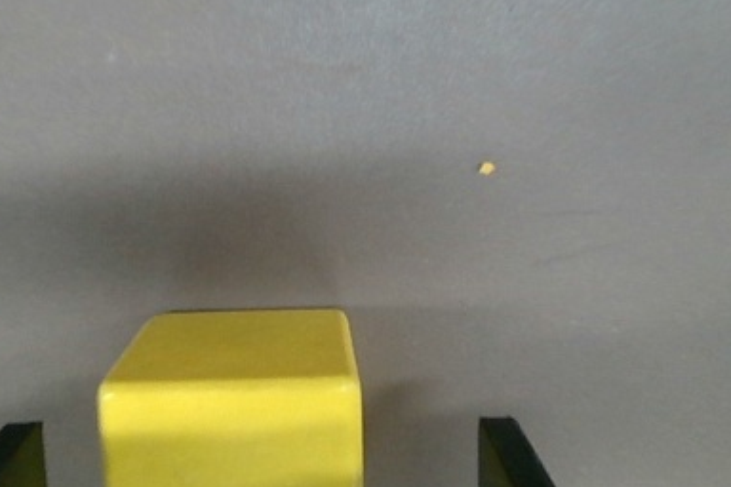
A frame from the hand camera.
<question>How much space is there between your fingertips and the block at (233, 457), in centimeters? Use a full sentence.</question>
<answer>The distance separating the block at (233, 457) from the fingertips is 3.1 centimeters.</answer>
